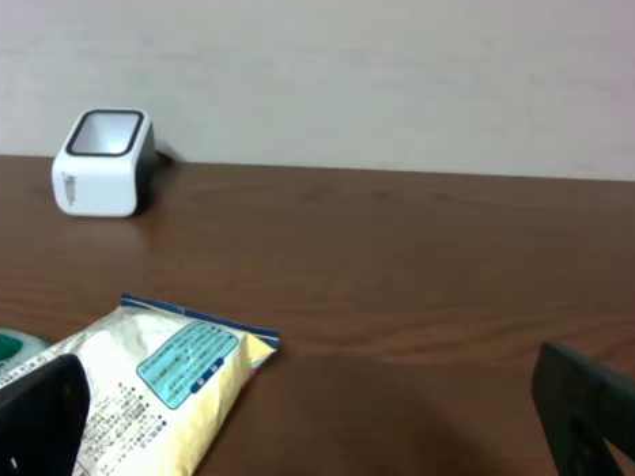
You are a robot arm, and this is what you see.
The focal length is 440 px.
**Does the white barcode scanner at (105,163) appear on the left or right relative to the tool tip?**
The white barcode scanner at (105,163) is positioned to the gripper's left.

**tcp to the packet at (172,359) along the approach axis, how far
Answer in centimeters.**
To be level with the packet at (172,359), the gripper must still advance 13.1 cm.

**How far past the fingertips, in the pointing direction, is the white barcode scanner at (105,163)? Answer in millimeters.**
The forward distance from the fingertips along the gripper's pointing direction to the white barcode scanner at (105,163) is 359 mm.

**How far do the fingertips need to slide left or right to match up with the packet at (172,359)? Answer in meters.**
For the fingers to line up with the packet at (172,359), the hand should shift 0.077 m left.

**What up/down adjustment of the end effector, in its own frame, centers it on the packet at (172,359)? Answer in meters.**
The TCP, moving up or down in the gripper frame to center on the packet at (172,359), needs to go 0.106 m down.

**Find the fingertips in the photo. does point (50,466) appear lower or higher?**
Point (50,466) is lower in the photo.

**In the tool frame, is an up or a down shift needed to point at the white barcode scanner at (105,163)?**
In the tool frame, the vertical direction toward the white barcode scanner at (105,163) is down.

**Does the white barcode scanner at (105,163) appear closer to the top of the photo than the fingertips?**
Yes.

